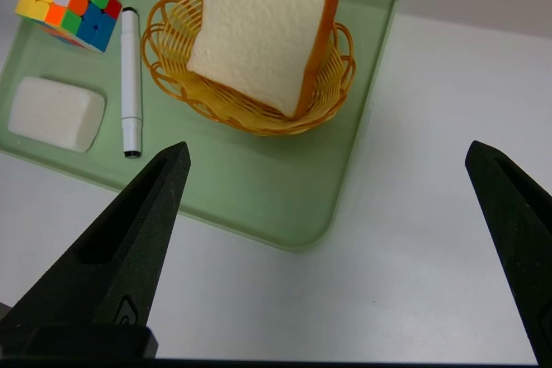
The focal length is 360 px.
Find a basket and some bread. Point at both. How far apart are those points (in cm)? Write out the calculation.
Basket: pixel (216, 101), depth ≈ 30.1 cm
Bread: pixel (268, 2), depth ≈ 26.3 cm
Gap in the image plane ≈ 8.0 cm
Depth gap = 30.1 - 26.3 = 3.8 cm
Distance = sqrt(gap in the image plane^2 + depth gap^2) = sqrt(8.0^2 + 3.8^2) = 8.9 cm
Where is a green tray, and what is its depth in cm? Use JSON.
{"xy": [263, 185], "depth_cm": 31.8}
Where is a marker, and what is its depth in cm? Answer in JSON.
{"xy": [132, 122], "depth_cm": 33.9}
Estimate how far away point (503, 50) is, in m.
0.296
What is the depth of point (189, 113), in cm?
34.2
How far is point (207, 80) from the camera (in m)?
0.320
